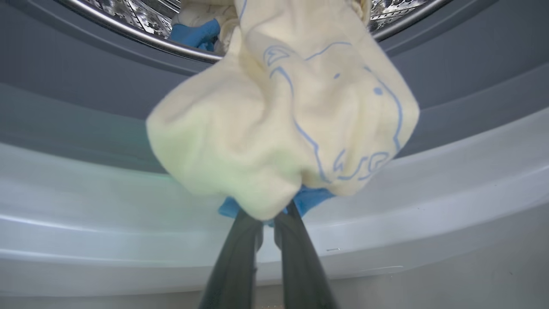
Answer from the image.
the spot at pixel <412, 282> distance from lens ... 356 mm
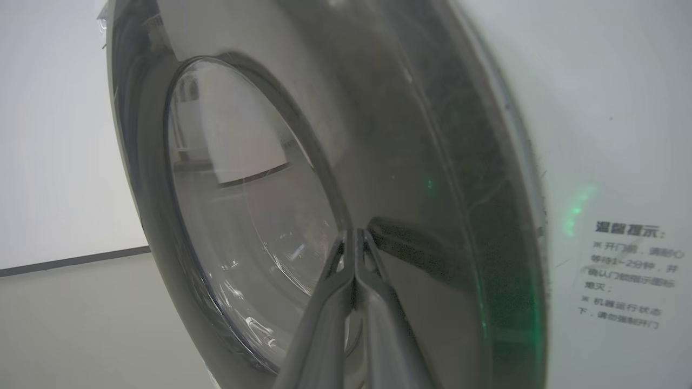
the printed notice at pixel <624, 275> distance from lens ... 87 mm
